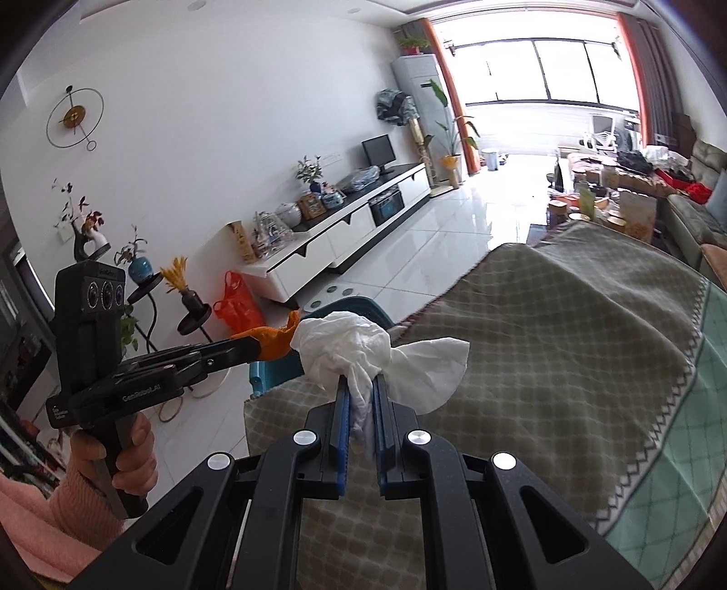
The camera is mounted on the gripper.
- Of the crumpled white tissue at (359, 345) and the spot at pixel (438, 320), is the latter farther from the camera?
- Yes
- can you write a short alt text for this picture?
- a hand-held black gripper reaches over a cloth-covered table in a bright home.
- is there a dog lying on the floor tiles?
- no, there isn't
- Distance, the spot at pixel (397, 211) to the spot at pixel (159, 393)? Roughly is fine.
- Taking depth into account, the spot at pixel (397, 211) and the spot at pixel (159, 393) are 2.3 m apart.
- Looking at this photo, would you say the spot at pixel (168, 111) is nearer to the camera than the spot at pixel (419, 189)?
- Yes
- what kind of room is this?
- it looks like a living room with white walls and shiny pale floor tiles.
